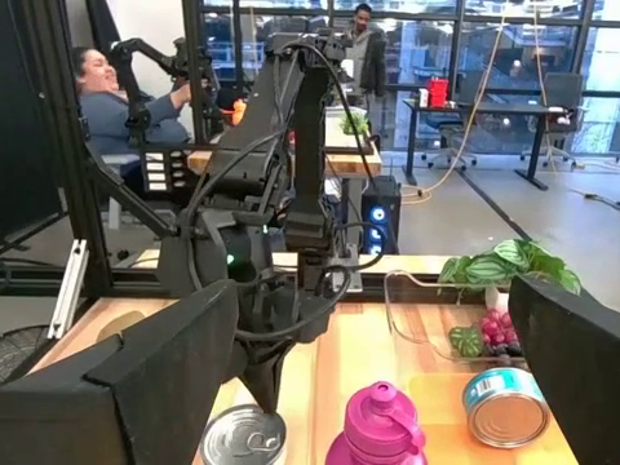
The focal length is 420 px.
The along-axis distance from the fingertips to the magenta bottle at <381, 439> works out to 9 centimeters.
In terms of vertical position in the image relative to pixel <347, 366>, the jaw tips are further up.
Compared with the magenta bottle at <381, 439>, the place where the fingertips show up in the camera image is higher.
